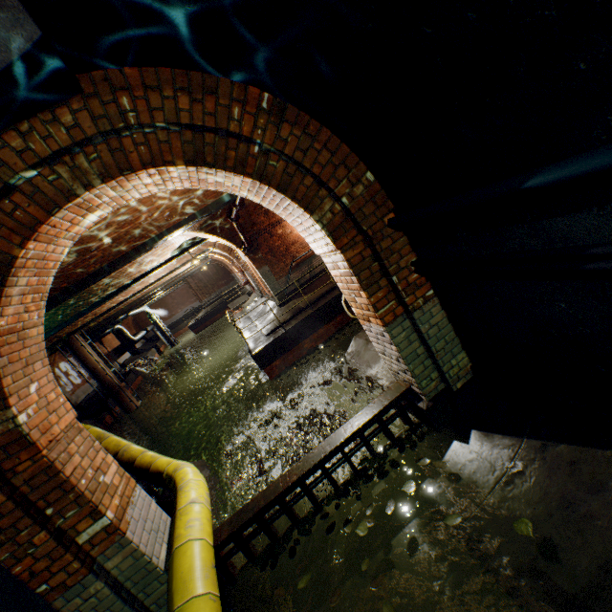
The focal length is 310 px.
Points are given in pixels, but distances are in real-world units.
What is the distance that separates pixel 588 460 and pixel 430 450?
1.45 metres

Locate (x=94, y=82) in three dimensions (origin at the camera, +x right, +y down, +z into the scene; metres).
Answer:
(-1.57, -1.66, 2.28)

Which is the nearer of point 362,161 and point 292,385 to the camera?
point 362,161

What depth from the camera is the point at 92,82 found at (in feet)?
7.46

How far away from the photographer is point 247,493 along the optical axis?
468cm

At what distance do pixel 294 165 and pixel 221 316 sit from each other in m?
33.2

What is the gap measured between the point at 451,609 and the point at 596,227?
2945 millimetres

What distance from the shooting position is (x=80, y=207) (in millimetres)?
2609

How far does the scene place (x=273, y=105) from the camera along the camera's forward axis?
265 centimetres

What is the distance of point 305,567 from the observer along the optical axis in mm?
3336

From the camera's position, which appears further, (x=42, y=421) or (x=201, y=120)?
(x=42, y=421)

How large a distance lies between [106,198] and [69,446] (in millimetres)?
2336

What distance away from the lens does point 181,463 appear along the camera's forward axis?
4594 mm

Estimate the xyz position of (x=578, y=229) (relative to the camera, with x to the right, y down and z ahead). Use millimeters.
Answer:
(1586, -449, 1784)

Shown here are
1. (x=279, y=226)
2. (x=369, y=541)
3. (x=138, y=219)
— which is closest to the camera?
(x=369, y=541)

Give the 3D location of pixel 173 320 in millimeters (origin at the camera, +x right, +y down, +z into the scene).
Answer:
(-19341, 2165, 44688)

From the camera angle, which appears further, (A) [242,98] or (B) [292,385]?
(B) [292,385]

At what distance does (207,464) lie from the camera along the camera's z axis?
580 centimetres

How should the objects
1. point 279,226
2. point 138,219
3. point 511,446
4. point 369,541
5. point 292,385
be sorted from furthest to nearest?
point 279,226, point 292,385, point 138,219, point 369,541, point 511,446

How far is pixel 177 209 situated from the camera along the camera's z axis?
22.2 ft

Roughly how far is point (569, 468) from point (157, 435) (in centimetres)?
2143

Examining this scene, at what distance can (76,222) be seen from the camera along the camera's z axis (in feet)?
9.11

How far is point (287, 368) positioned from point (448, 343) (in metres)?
8.25
